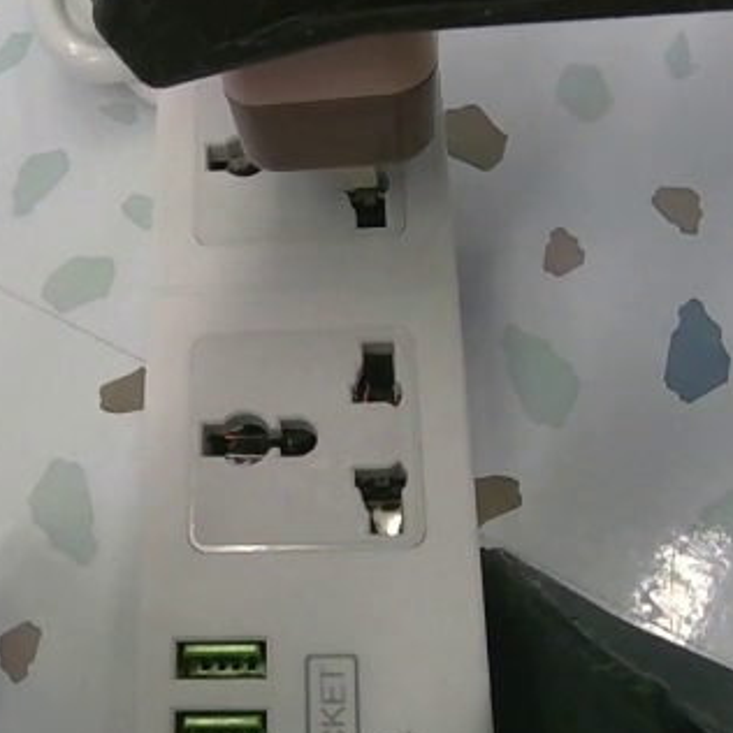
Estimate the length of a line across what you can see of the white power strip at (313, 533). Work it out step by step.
Real size ≈ 4.6 cm
Edges: (147, 533), (474, 533)
Size in the image = 474 - 147 = 327 px
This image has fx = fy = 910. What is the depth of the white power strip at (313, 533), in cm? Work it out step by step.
Distance from the camera = focal length × real size / size in the image = 910 × 4.6 / 327 = 12.8 cm
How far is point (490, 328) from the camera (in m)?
0.169
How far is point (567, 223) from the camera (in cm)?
17.4
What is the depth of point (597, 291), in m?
0.169
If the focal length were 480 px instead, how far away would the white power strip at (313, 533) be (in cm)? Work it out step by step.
Distance from the camera = focal length × real size / size in the image = 480 × 4.6 / 327 = 6.8 cm
